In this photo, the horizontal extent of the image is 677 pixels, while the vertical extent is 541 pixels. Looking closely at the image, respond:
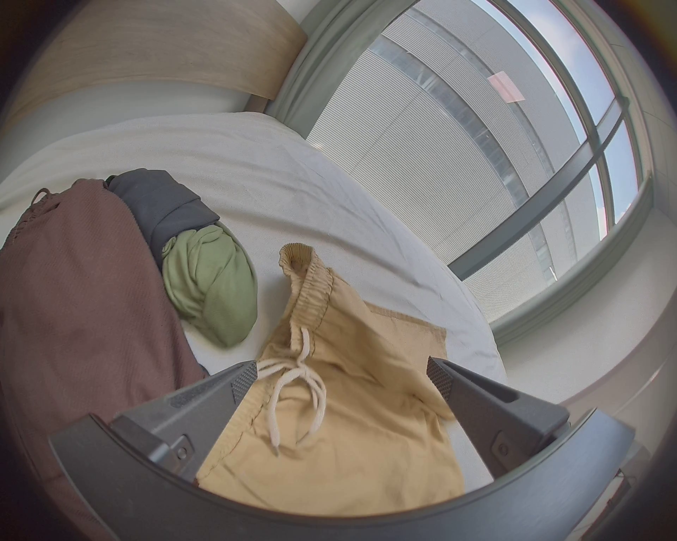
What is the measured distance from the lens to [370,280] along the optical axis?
390 millimetres

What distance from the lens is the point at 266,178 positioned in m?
0.374

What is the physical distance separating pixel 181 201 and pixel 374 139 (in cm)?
104.1

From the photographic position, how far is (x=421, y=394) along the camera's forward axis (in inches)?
8.12

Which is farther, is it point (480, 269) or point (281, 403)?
point (480, 269)

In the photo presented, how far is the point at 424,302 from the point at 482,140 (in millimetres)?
1048

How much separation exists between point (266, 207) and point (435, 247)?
122.0cm

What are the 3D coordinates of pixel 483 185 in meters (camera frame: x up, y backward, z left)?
(0.532, -0.887, -0.906)

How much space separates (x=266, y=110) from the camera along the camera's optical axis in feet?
2.377

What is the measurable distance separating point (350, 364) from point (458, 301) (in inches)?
32.34

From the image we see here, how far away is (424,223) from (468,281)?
565mm

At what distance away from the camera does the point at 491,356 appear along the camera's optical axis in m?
0.685

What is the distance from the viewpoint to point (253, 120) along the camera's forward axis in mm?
573

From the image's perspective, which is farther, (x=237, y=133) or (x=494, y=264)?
(x=494, y=264)

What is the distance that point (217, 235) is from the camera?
17.7cm

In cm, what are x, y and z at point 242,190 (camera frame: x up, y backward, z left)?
(15.0, -30.0, 18.0)

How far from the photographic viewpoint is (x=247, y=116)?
568mm

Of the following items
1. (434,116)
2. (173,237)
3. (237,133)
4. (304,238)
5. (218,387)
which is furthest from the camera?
(434,116)

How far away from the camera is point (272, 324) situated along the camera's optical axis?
0.679 feet

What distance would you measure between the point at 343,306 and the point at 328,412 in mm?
126

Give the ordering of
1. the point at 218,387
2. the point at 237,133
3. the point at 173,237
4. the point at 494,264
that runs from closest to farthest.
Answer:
1. the point at 218,387
2. the point at 173,237
3. the point at 237,133
4. the point at 494,264

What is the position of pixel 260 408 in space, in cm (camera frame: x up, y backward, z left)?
(-12.5, -13.4, 7.1)

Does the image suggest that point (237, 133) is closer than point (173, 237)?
No
